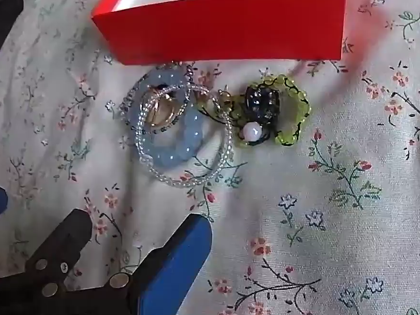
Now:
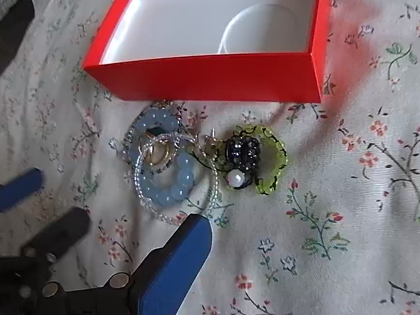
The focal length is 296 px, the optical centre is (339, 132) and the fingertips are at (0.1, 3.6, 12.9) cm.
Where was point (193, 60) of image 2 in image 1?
[221, 0]
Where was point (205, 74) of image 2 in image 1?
[228, 20]
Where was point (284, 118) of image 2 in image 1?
[304, 72]
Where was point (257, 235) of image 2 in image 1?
[277, 191]
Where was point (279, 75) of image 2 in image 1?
[303, 23]
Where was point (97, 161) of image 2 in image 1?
[90, 125]
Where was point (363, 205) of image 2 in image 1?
[391, 153]
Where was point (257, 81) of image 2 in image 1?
[279, 33]
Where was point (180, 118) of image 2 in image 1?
[189, 77]
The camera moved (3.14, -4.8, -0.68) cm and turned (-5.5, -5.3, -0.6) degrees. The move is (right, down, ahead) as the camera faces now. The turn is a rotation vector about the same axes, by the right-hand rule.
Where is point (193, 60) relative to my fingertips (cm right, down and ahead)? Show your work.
Match in image 1: (221, 0)
Lens distortion: too large to triangulate
Depth ≈ 14.9 cm
Right of the camera ≈ -8.3 cm
Down from the camera ≈ -4.1 cm
From the fingertips = (right, down, depth) − fingertips = (-8.3, -4.1, 14.9) − (0.1, 3.6, 12.9) = (-8.4, -7.7, 2.0) cm
Is that point where the fingertips would close? no
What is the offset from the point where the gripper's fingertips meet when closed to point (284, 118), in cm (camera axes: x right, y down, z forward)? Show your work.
Match in image 1: (304, 72)
Lens distortion: small
Without the rotation = (304, 72) rotated by (5.5, 5.3, 0.6) degrees = (332, 42)
Parallax in y = 42 − 118 = -76 px
Pixels from centre = 42 − 132 = -90 px
Depth = (focal length × move down − pixels from centre × move ahead) ÷ parallax = (296 × (-4.8) − (-90) × (-0.68)) ÷ (-76) = (-1420.8 − 61.2) ÷ (-76) = -1482 ÷ (-76) = 19.5 cm
Right of the camera = (x − centre x) × depth ÷ focal length = (284 − 339) × 19.5 ÷ 296 = -3.6 cm
Down from the camera = (y − centre y) × depth ÷ focal length = (118 − 132) × 19.5 ÷ 296 = -0.9 cm
From the fingertips = (right, down, depth) − fingertips = (-3.6, -0.9, 19.5) − (0.1, 3.6, 12.9) = (-3.7, -4.5, 6.6) cm
Is that point where the fingertips would close? no
